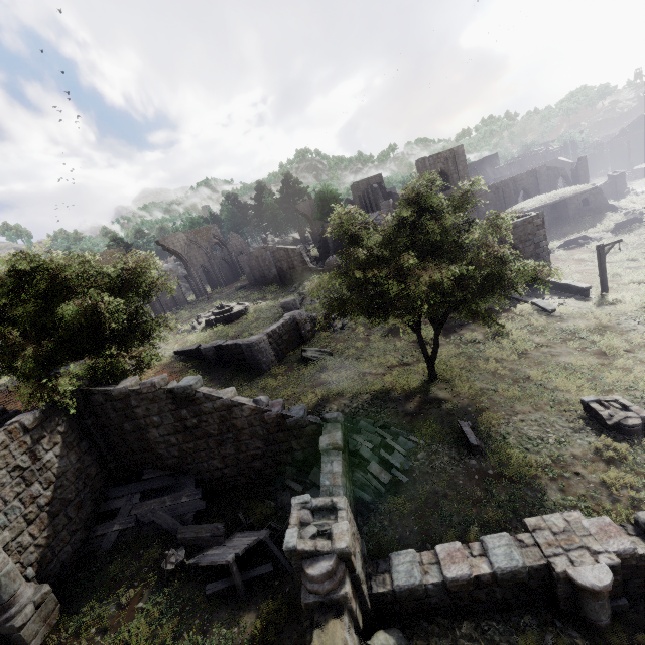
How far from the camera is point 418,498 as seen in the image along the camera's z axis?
35.3 feet

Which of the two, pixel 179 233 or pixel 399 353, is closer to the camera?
pixel 399 353

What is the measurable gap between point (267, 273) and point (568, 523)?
42.5 m

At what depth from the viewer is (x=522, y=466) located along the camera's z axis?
35.7ft

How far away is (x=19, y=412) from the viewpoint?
14.9 m

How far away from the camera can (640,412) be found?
11.1m

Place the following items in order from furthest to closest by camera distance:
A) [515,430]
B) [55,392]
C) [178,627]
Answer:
[515,430], [55,392], [178,627]

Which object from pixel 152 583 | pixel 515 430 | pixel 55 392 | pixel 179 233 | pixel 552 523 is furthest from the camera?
pixel 179 233

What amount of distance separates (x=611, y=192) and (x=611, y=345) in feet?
137

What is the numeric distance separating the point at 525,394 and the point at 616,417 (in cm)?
305

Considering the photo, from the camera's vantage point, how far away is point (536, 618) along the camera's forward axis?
284 inches

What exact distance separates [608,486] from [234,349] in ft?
67.3

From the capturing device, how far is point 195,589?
921cm

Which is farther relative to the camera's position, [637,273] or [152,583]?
[637,273]

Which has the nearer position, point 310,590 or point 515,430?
point 310,590

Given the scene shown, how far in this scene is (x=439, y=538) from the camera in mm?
9250

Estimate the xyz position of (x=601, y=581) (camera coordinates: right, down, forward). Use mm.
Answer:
(5519, 5119, 6387)

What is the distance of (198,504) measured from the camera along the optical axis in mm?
12094

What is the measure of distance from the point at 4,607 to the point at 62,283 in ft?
33.5

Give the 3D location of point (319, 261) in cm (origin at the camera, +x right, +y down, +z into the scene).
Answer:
(-41, -981, 5191)

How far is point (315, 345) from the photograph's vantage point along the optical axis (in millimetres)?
25031

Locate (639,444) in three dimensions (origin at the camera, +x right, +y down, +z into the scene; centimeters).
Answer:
(1042, 403, 1060)

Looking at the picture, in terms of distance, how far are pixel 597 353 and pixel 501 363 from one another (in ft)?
13.9
